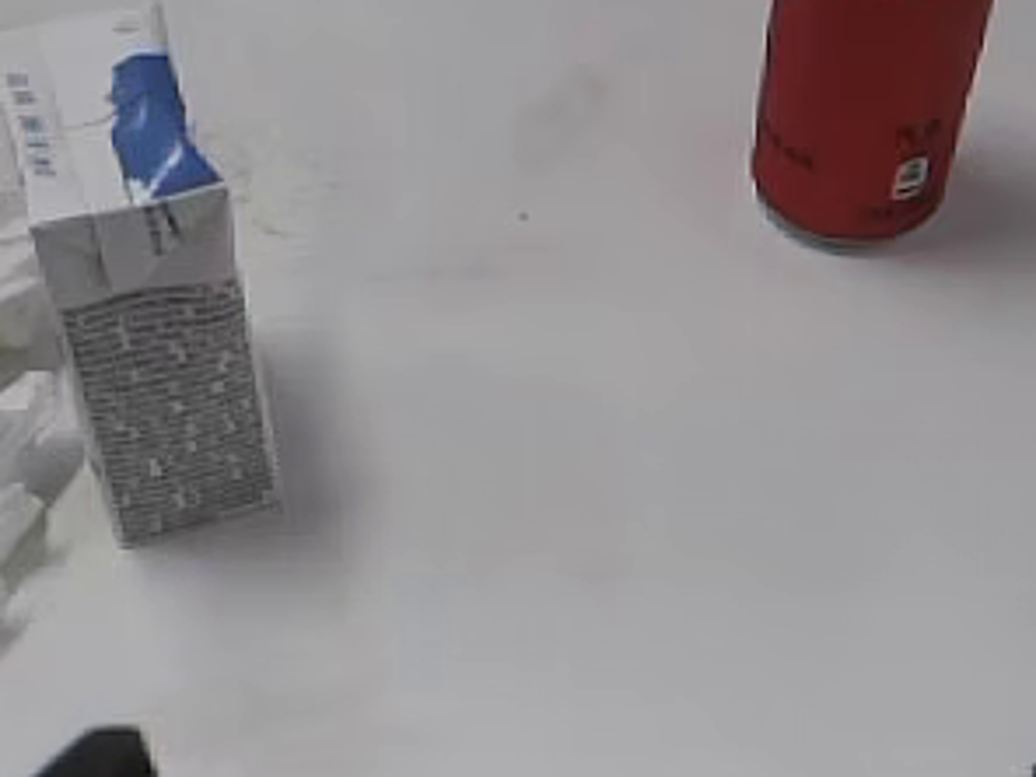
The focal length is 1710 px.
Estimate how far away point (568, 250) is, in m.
0.473
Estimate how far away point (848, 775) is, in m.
0.376
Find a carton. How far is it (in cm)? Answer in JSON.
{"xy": [138, 278], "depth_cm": 34.1}
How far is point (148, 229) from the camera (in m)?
0.333
